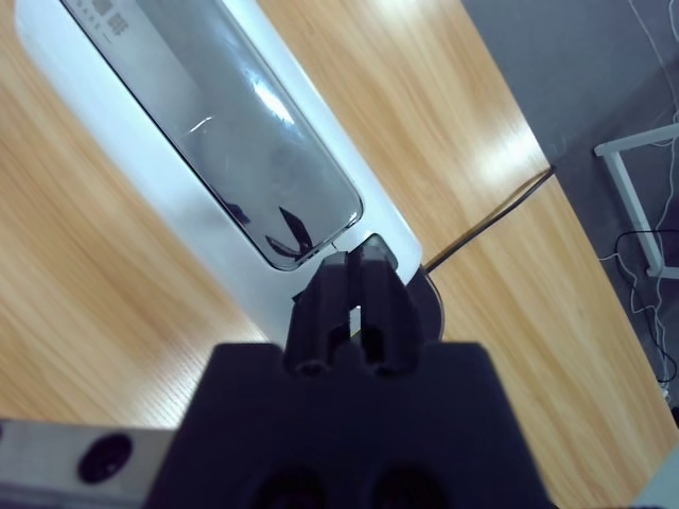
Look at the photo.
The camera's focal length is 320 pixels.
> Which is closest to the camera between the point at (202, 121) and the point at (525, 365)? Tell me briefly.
The point at (202, 121), by the look of it.
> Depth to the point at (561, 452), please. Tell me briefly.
About 19.0 inches from the camera.
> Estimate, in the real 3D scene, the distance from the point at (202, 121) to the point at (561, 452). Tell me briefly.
Roughly 24.8 inches.
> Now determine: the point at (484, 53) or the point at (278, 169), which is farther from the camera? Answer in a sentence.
The point at (484, 53) is further away.
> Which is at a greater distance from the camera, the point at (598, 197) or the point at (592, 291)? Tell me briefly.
the point at (598, 197)
